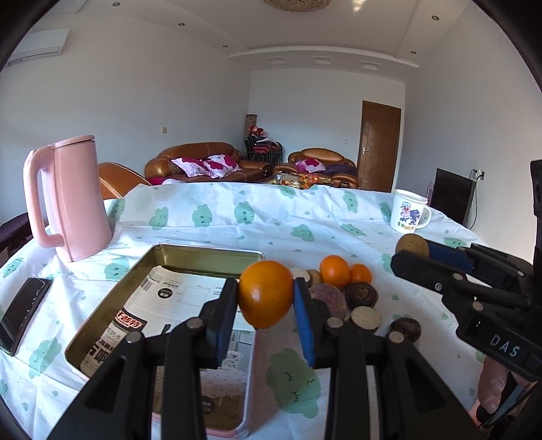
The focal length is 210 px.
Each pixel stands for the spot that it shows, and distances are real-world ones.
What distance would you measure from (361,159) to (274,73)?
2795 mm

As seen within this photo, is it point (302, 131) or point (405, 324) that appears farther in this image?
point (302, 131)

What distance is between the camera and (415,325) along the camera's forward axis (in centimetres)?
16.1

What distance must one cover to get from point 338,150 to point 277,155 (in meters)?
1.31

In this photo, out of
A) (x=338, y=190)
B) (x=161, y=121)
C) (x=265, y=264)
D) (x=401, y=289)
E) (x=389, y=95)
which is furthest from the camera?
(x=389, y=95)

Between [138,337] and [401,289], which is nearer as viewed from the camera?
[138,337]

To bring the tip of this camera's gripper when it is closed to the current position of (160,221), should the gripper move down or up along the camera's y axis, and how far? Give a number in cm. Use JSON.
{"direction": "up", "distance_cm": 5.6}

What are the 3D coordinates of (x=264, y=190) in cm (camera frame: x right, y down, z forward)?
(-0.3, -9.7, 48.1)

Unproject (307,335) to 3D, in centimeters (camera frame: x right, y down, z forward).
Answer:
(1.7, 4.2, 7.5)

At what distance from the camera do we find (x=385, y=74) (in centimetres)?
279.6

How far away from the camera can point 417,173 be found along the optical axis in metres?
2.77

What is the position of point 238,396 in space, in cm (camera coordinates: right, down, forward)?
(-2.1, 13.1, 12.5)

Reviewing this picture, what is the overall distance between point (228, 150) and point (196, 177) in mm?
1506

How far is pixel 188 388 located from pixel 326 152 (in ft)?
13.99

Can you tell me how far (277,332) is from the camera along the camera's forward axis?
0.632ft

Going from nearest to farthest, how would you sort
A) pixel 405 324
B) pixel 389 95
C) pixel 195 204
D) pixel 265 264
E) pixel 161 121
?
pixel 265 264, pixel 405 324, pixel 195 204, pixel 161 121, pixel 389 95

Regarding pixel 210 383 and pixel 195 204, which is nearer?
pixel 210 383

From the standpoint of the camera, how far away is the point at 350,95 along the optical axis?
341.5cm

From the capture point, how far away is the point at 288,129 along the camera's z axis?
13.693 ft

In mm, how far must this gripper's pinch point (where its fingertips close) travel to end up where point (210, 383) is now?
102

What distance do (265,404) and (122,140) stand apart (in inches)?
108.49

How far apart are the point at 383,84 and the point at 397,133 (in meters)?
1.15

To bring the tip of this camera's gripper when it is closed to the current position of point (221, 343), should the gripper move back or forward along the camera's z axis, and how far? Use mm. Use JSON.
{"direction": "back", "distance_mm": 60}

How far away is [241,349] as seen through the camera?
0.17 meters

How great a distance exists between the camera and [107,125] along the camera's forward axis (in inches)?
63.28

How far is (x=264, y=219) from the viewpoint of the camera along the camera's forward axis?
1.471ft

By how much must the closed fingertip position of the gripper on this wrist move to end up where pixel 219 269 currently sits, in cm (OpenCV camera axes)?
(-6.0, 1.5, 13.3)
